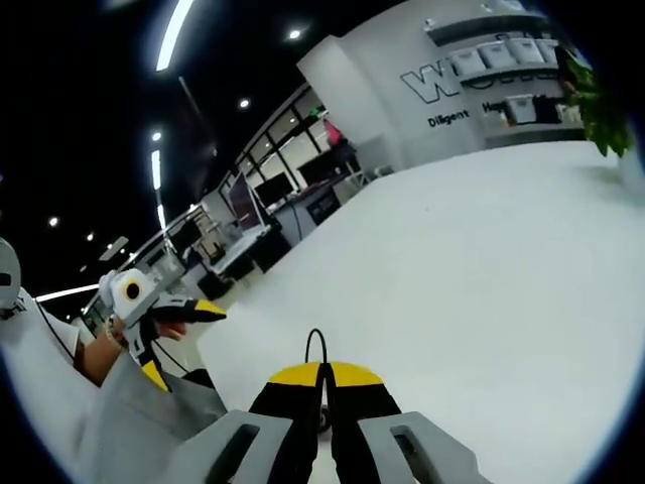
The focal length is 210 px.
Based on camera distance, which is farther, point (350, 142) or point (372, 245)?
point (350, 142)

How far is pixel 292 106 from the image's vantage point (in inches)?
123.50

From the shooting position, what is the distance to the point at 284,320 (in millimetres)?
401

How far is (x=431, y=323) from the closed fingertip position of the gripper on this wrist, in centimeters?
16.1

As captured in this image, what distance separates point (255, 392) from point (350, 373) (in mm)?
261

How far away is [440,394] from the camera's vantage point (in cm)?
14.7

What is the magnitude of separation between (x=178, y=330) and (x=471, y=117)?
2659 mm

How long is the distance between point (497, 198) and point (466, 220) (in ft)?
0.394

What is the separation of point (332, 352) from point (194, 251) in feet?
12.549

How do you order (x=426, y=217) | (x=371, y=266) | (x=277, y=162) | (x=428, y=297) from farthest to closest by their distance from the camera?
(x=277, y=162) > (x=426, y=217) > (x=371, y=266) > (x=428, y=297)

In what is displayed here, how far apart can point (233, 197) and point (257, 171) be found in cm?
411.2

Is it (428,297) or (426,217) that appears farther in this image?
(426,217)

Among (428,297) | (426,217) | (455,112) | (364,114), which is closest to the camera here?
(428,297)

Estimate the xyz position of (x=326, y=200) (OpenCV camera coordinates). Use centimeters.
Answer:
(0.9, -63.3, 233.0)

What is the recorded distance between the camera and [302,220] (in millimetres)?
2234

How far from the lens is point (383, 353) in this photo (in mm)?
227

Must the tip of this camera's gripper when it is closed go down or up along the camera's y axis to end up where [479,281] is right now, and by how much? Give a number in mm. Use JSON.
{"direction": "up", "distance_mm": 28}

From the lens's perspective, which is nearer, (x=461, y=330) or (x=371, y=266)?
(x=461, y=330)

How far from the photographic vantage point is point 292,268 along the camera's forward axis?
614 millimetres

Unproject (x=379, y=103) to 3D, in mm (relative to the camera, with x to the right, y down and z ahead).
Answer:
(593, -1677, 1836)

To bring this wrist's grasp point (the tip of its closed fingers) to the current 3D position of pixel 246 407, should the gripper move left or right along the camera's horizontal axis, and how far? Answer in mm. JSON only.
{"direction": "left", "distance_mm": 119}

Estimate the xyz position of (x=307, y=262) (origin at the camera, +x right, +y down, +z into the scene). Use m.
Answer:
(-0.048, 0.017, 0.595)

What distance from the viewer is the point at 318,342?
0.302 meters

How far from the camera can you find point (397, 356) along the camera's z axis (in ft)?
0.701

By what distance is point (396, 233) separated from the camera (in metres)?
0.468

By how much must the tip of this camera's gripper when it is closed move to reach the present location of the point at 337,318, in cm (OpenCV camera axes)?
(1.5, 3.6, 20.4)

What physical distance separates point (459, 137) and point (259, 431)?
50.55 inches
